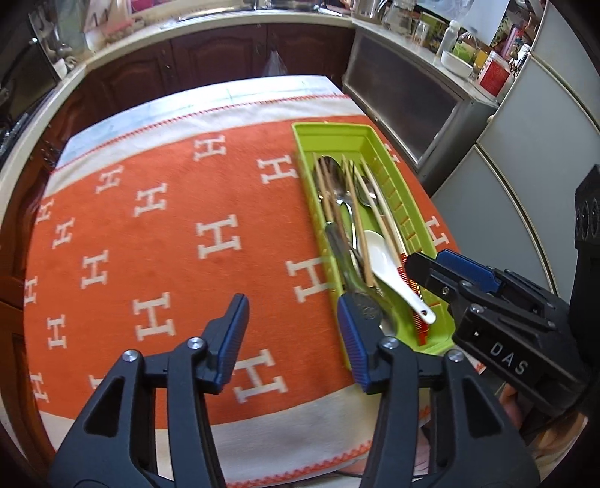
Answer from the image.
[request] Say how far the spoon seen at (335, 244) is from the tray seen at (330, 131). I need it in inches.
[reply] About 7.1 inches
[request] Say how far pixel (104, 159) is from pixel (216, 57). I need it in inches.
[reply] About 25.8 inches
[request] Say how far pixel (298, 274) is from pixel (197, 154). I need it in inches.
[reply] About 8.7 inches
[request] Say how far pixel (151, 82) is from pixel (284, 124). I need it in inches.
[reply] About 28.3 inches
